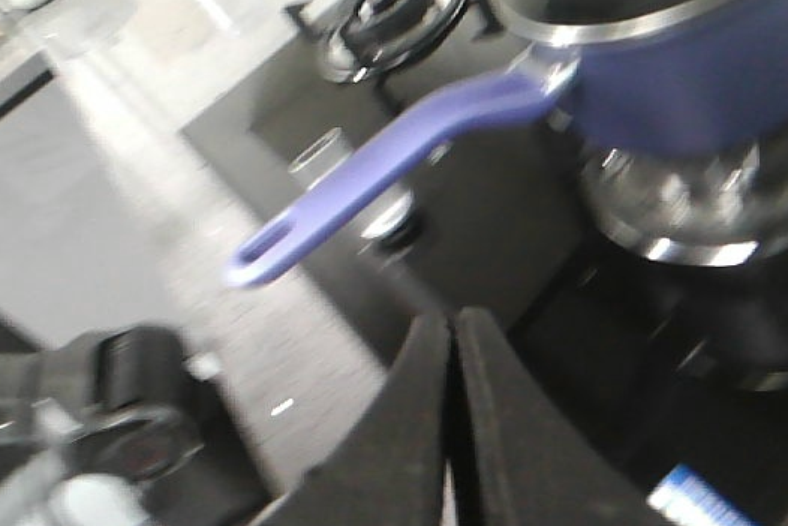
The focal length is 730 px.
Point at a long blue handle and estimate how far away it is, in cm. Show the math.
Position in the image: (513, 96)
Endpoints: (231, 260), (533, 76)
Span in pixels = sqrt((533 - 231)**2 + (260 - 76)**2) = 354 px
Actual span ~ 16.3 cm
Depth = focal length * actual span / span in pixels = 730 * 16.3 / 354 = 33.6 cm
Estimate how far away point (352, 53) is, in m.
0.722
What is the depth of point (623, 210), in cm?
43.8
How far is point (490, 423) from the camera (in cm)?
7.6
